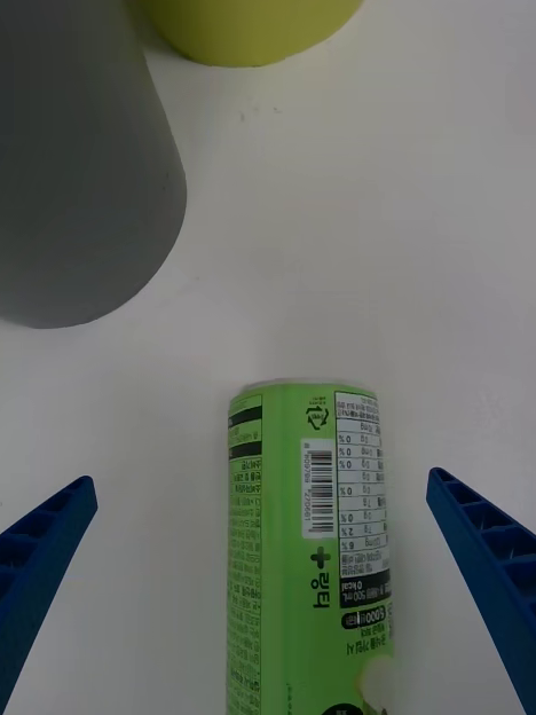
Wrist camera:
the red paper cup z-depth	not in the image
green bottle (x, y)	x=307, y=539
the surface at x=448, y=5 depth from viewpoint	275 millimetres
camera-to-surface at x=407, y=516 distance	203 millimetres
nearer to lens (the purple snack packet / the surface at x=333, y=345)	not in frame
